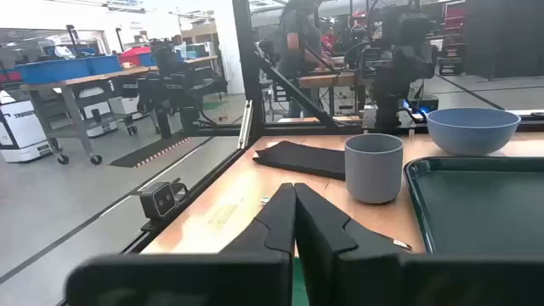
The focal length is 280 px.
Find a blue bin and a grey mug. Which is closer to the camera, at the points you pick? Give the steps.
Blue bin: pixel (49, 71), depth: about 223.8 cm
Grey mug: pixel (365, 178), depth: about 39.9 cm
Compare the depths: 39.9 < 223.8
Closer: grey mug
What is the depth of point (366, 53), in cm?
54.0
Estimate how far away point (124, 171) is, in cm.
268.6
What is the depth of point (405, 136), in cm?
67.2
